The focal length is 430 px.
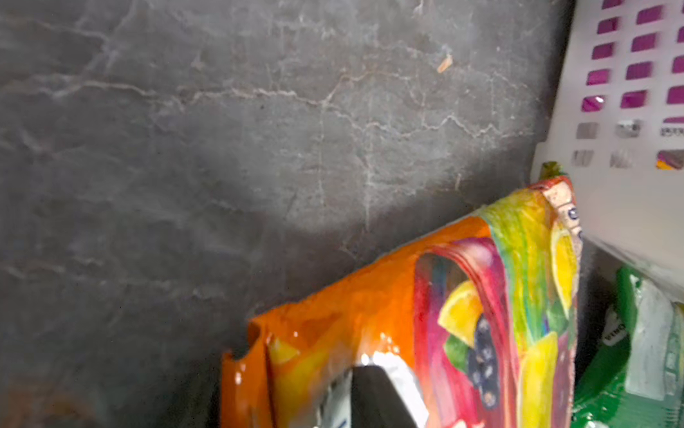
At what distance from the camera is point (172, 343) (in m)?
0.09

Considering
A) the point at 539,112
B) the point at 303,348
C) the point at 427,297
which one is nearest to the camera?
the point at 303,348

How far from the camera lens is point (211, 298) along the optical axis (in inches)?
3.84

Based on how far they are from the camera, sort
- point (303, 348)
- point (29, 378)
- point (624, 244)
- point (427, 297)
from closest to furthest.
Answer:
point (29, 378) → point (303, 348) → point (427, 297) → point (624, 244)

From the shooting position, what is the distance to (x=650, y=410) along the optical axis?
0.975 feet

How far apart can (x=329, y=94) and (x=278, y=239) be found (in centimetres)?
3.8

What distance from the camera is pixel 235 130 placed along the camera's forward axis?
0.09 meters

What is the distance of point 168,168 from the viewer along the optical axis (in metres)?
0.08

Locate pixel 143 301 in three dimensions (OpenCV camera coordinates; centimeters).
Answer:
(-4.1, 1.7, 8.6)

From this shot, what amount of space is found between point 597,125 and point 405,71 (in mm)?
87

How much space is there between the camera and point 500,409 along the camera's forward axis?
0.476 ft

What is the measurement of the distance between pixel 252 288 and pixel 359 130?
0.164ft

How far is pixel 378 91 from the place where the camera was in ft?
0.41

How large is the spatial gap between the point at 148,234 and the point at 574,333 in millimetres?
164

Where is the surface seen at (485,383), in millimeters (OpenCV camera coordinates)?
(39, 43, 137)

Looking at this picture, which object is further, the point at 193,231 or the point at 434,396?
the point at 434,396

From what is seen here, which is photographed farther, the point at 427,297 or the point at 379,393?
the point at 427,297

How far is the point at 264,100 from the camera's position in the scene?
3.87 inches

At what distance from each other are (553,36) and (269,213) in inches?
6.36

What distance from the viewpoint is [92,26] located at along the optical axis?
0.07 meters

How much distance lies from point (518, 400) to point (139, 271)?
4.86 inches

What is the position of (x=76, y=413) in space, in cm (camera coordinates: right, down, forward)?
(-5.0, 3.5, 8.1)
